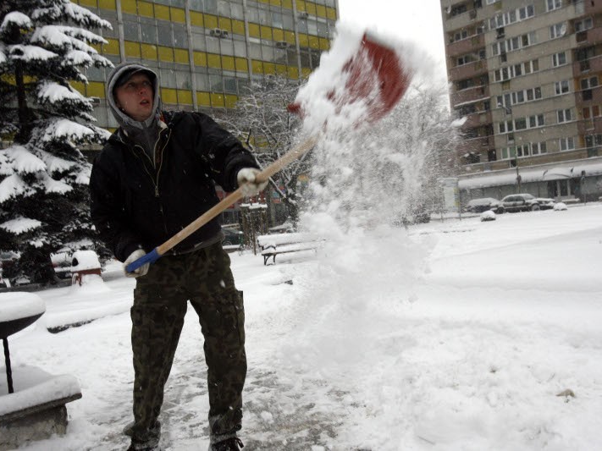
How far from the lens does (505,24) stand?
148ft

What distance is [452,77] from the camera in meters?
48.8

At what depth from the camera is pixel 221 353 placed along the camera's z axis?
2517 mm

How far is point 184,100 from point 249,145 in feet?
43.7

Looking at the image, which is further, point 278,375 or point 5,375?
point 278,375

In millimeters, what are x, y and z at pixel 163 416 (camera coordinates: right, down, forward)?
(-895, 1249, 3143)

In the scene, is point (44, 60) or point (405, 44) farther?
point (44, 60)

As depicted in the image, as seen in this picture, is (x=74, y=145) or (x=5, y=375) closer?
(x=5, y=375)

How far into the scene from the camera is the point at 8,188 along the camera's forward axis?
11.5 metres

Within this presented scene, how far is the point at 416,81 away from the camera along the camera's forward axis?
3.13 meters

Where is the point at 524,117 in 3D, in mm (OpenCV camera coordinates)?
(20192, -9796, 44269)

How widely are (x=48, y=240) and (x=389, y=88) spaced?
1190 centimetres

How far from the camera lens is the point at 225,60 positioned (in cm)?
3741

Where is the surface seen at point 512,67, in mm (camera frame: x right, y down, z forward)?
(19380, -14505, 44845)

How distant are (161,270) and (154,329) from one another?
304 mm

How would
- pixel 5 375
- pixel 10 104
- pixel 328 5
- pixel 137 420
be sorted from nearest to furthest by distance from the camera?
pixel 137 420 → pixel 5 375 → pixel 10 104 → pixel 328 5

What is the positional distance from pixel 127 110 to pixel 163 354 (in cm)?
129

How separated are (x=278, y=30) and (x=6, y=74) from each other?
30.4 m

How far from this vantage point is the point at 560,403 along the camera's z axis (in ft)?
8.22

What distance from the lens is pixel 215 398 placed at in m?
2.52

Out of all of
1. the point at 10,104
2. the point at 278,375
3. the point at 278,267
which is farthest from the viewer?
the point at 10,104

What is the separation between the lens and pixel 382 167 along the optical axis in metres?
9.74

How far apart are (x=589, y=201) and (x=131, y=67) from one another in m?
39.6
